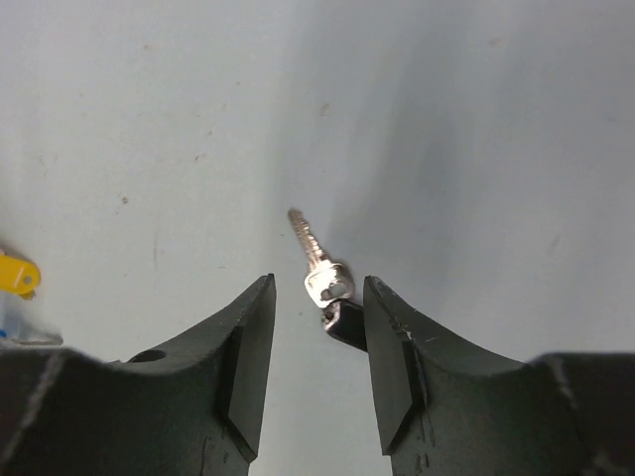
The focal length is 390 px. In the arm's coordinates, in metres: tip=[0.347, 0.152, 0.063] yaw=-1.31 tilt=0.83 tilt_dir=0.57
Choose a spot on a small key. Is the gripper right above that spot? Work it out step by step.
Small key: pixel (327, 282)
Where the gripper would land: (350, 263)
Offset right in the picture ≈ -0.012 m
Offset up in the picture ≈ -0.010 m
Picture right, in the arm's axes = (cos(yaw), sin(yaw)) = (cos(-1.31), sin(-1.31)) = (0.258, -0.966)
Picture up, in the arm's axes = (-sin(yaw), cos(yaw)) = (0.966, 0.258)
Move = offset right × picture right + offset up × picture up = -0.012 × (0.258, -0.966) + (-0.010) × (0.966, 0.258) = (-0.013, 0.009) m
Target = tip + move = (0.347, 0.152) + (-0.013, 0.009) = (0.334, 0.161) m
Length of the move = √((-0.013)² + 0.009²) = 0.016 m
Lined up (within 0.02 m)? 0.016 < 0.02, so yes
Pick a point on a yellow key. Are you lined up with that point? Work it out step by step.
Yellow key: pixel (18, 273)
Where the gripper would land: (350, 263)
Offset right in the picture ≈ -0.227 m
Offset up in the picture ≈ -0.016 m
Picture right, in the arm's axes = (cos(yaw), sin(yaw)) = (cos(-1.31), sin(-1.31)) = (0.258, -0.966)
Picture up, in the arm's axes = (-sin(yaw), cos(yaw)) = (0.966, 0.258)
Move = offset right × picture right + offset up × picture up = -0.227 × (0.258, -0.966) + (-0.016) × (0.966, 0.258) = (-0.074, 0.215) m
Target = tip + move = (0.347, 0.152) + (-0.074, 0.215) = (0.273, 0.367) m
Length of the move = √((-0.074)² + 0.215²) = 0.227 m
Lined up (within 0.02 m)? 0.227 ≥ 0.02, so no
